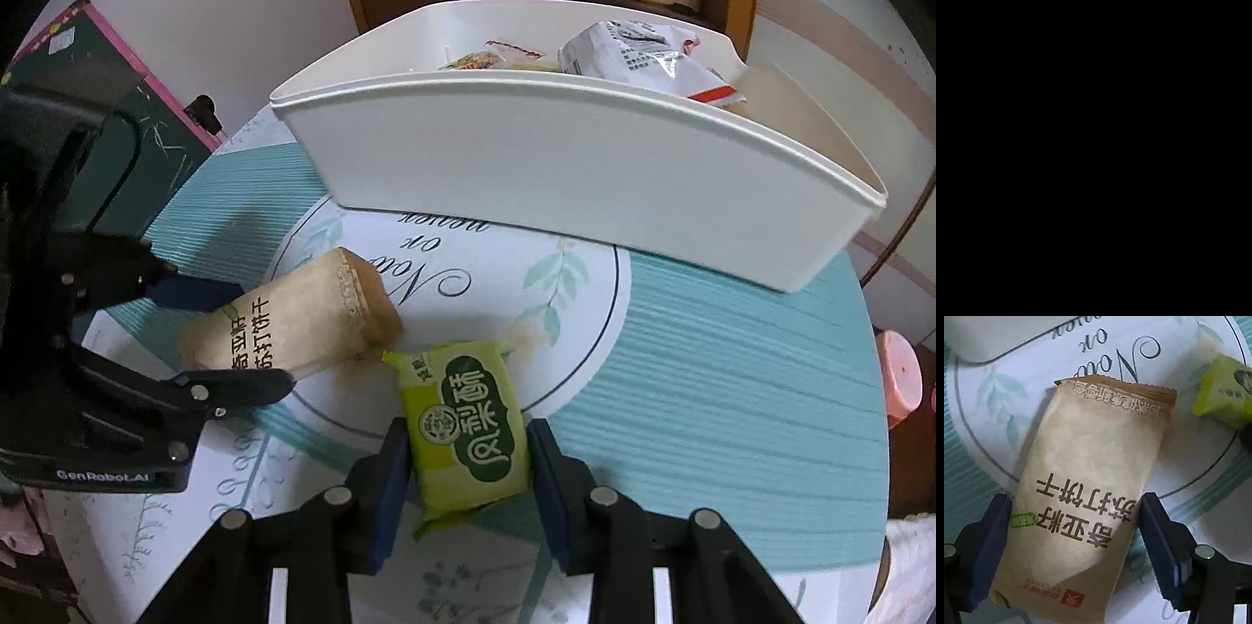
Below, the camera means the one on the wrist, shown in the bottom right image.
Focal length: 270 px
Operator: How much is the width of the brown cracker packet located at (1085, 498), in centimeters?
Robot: 5.6 cm
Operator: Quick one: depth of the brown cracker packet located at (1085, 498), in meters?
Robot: 0.118 m
